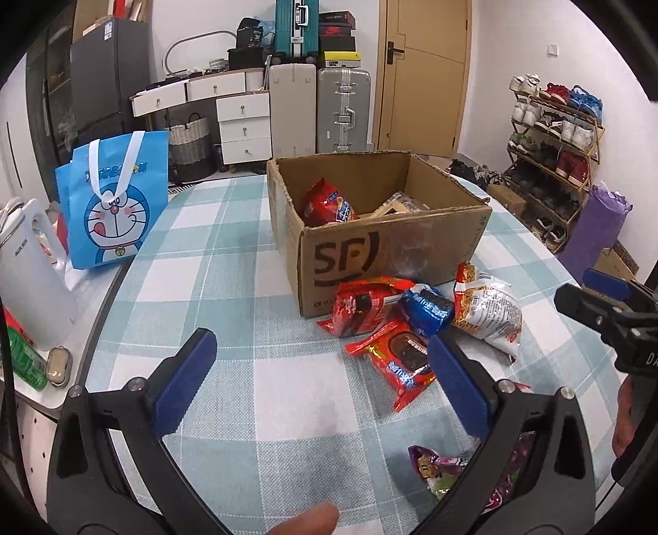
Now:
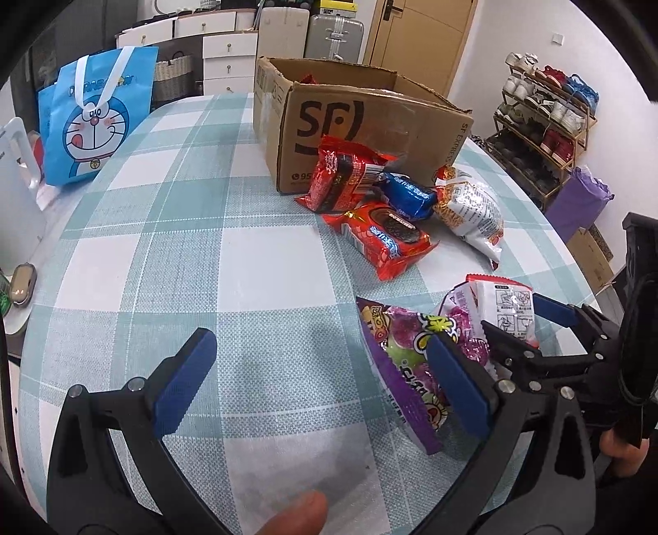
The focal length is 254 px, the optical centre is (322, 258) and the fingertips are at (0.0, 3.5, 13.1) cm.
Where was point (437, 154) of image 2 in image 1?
[457, 249]
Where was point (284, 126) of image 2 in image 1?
[301, 268]
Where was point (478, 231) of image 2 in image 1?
[496, 333]
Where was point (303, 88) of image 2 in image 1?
[315, 232]
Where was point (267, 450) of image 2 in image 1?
out of view
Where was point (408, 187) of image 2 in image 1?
[427, 306]
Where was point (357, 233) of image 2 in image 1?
[378, 367]
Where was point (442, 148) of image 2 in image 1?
[461, 243]
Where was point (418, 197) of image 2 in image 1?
[436, 317]
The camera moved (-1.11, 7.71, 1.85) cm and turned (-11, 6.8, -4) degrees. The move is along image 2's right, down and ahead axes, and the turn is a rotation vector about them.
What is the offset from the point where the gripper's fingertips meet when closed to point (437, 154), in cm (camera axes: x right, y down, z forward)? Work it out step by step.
Same point in image 1: (457, 249)
Lens distortion: too large to triangulate
Depth by eye: about 27.0 cm
Right of the camera: about 14.2 cm
Down from the camera: about -12.7 cm
From the fingertips = (right, down, depth) - fingertips = (14.2, -12.7, 27.0) - (0.0, 3.5, 13.1) = (14.2, -16.2, 13.9) cm
Between the fingers? no
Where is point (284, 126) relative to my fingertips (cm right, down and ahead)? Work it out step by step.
Same point in image 1: (301, 268)
Lens distortion: too large to triangulate
Depth by eye: about 19.7 cm
Right of the camera: about -3.2 cm
Down from the camera: about -11.4 cm
From the fingertips = (right, down, depth) - fingertips = (-3.2, -11.4, 19.7) - (0.0, 3.5, 13.1) = (-3.2, -14.9, 6.6) cm
Between the fingers? no
